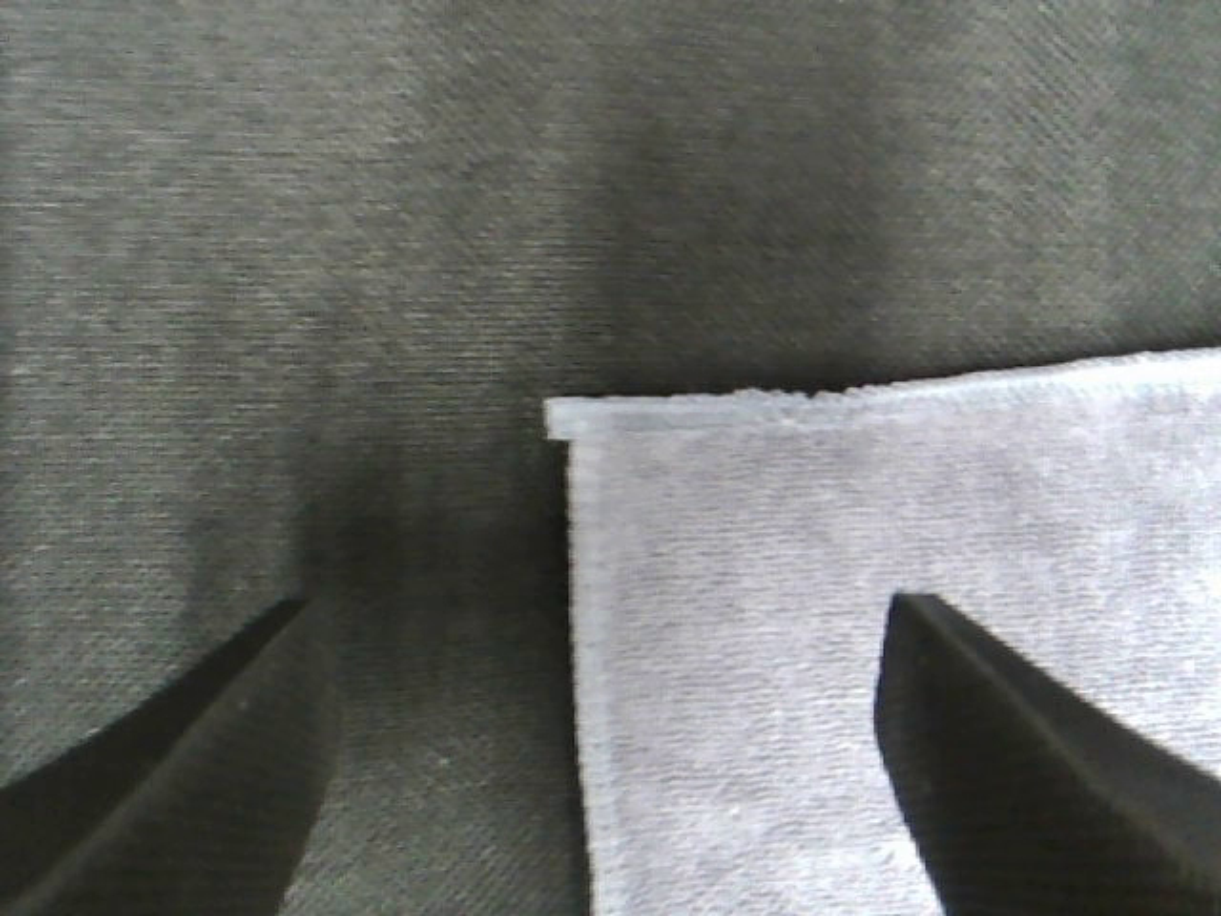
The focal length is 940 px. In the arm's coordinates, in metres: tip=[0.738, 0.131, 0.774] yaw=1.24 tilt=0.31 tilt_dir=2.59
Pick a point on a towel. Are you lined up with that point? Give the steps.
Towel: pixel (752, 525)
Where the gripper would land: (588, 597)
Error right in the image ≈ 0.028 m
Error up in the image ≈ 0.012 m
Image right, in the arm's axes = (cos(yaw), sin(yaw)) = (cos(1.24), sin(1.24)) = (0.325, 0.946)
Image up, in the arm's axes = (-sin(yaw), cos(yaw)) = (-0.946, 0.325)
Move = error right · image right + error up · image up = 0.028 · (0.325, 0.946) + 0.012 · (-0.946, 0.325) = (-0.002, 0.030) m
Goal = tip + move = (0.738, 0.131) + (-0.002, 0.030) = (0.736, 0.161) m
Length of the move = √((-0.002)² + 0.030²) = 0.030 m
Lined up (within 0.02 m)? 0.030 ≥ 0.02, so no
